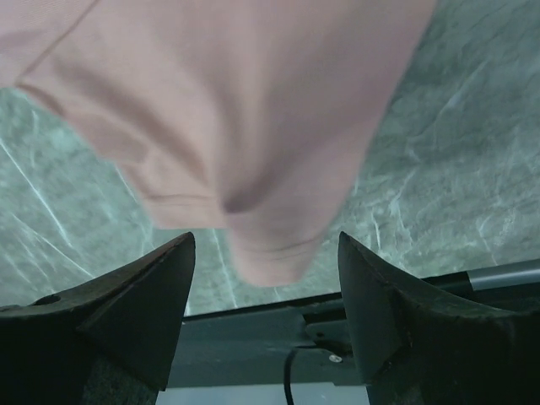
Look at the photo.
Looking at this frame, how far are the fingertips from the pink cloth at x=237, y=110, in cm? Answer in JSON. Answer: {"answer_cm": 6.5}
